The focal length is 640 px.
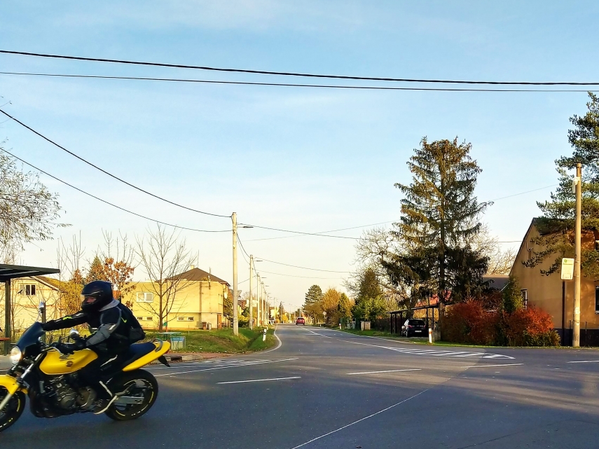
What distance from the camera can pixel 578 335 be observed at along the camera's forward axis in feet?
98.8

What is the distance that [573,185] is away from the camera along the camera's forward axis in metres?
35.1

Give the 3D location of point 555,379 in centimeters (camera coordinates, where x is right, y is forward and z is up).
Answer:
(584, 1430, -353)

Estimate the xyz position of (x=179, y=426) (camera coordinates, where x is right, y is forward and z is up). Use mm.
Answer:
(-1582, 8472, -2669)

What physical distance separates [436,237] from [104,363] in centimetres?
4486

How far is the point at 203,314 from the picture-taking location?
253ft

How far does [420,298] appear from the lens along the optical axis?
52194 mm

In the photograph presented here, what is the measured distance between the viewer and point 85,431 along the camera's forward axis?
316 inches

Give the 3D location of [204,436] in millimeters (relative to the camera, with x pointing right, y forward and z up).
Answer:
(-1161, 7859, -2610)

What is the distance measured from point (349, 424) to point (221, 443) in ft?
6.90

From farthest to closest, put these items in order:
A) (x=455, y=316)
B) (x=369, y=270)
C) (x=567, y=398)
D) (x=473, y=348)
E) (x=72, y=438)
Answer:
1. (x=369, y=270)
2. (x=455, y=316)
3. (x=473, y=348)
4. (x=567, y=398)
5. (x=72, y=438)

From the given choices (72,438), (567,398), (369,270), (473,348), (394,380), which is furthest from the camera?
(369,270)

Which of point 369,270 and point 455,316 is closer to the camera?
point 455,316

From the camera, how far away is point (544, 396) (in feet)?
37.7

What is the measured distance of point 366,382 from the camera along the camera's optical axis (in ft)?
45.3

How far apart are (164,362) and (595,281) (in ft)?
117

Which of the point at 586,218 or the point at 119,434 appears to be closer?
the point at 119,434

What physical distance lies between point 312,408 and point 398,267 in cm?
4256

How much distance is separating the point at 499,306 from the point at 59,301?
24.4 metres

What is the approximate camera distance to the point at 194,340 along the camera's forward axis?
101ft

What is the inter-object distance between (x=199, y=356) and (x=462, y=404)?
14040 millimetres

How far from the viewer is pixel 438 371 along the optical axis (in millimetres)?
16460

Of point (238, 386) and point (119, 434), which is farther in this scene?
point (238, 386)
